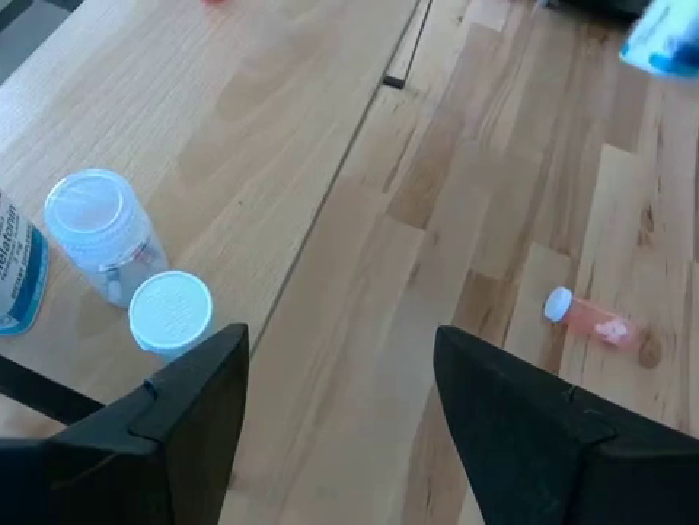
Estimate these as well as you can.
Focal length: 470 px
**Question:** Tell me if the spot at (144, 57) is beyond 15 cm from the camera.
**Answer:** yes

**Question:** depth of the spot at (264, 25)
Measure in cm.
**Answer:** 28.9 cm

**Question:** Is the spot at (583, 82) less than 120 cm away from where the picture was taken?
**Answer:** yes

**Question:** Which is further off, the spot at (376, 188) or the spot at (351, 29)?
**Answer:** the spot at (376, 188)

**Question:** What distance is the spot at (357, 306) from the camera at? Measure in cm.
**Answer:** 37.5 cm

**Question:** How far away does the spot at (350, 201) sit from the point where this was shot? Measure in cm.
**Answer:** 41.8 cm

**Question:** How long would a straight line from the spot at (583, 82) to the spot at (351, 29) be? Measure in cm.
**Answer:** 33.9 cm

